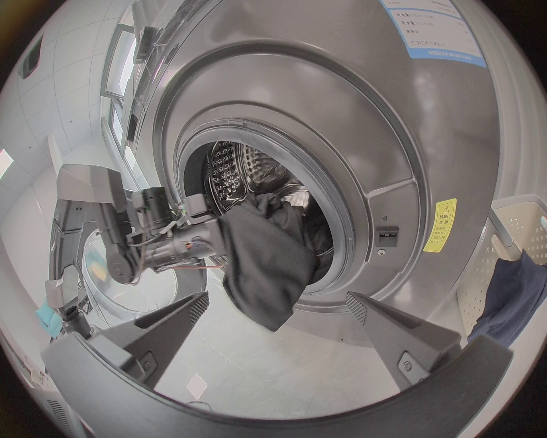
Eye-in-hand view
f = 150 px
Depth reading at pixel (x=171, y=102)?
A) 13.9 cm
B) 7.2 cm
A
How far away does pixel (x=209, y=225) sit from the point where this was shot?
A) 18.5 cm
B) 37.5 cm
A
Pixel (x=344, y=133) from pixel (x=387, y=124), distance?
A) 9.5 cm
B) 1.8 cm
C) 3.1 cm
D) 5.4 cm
C
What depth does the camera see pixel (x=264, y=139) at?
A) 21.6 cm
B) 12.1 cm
B
